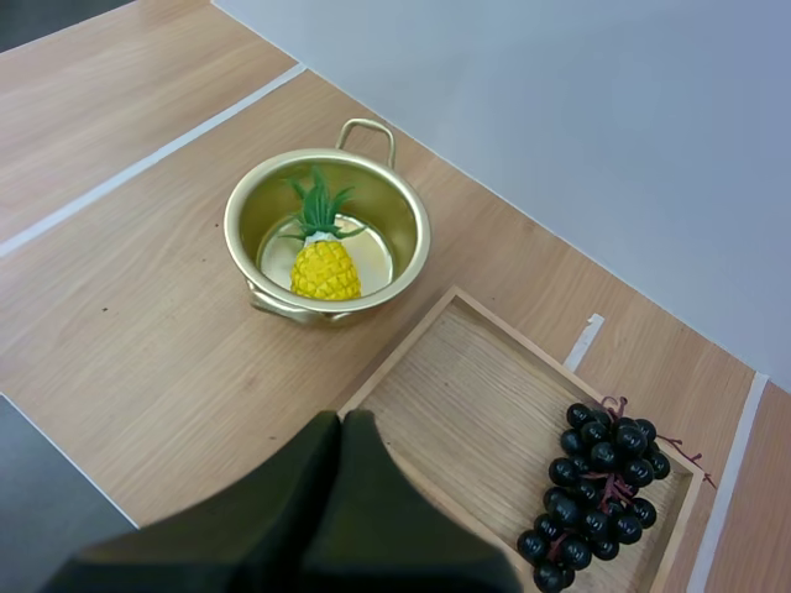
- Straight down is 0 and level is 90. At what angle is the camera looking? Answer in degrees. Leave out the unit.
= 31
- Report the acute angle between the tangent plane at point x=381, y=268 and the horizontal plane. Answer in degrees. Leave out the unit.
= 4
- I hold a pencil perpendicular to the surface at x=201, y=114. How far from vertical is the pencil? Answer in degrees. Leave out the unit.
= 0
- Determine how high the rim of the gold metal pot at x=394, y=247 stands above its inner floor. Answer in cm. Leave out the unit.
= 6.6
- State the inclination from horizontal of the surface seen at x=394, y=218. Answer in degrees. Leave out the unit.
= 83
